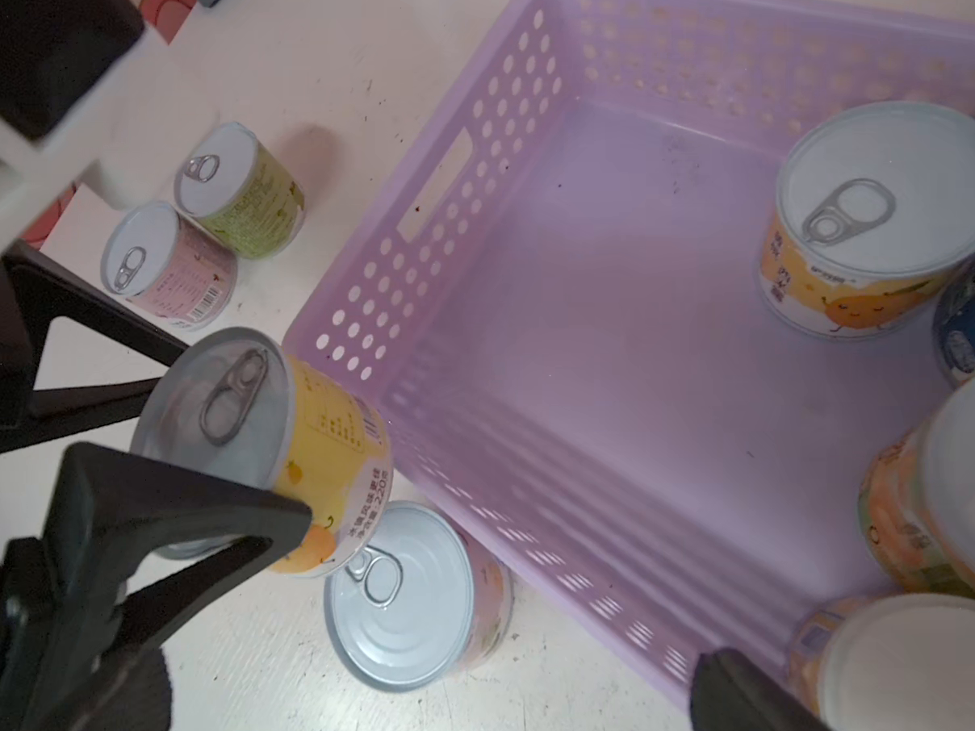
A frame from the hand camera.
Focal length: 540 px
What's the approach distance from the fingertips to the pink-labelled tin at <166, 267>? 31.8 centimeters.
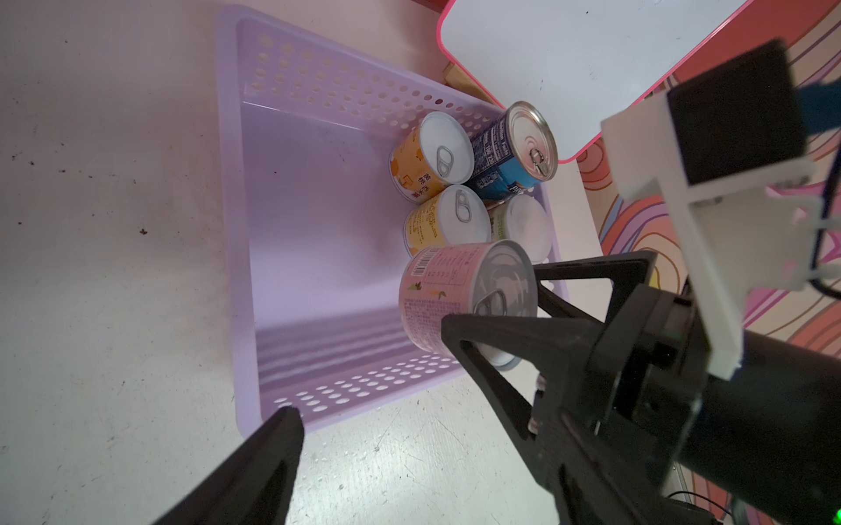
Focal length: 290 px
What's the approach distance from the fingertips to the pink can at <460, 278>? 8.2 centimeters.
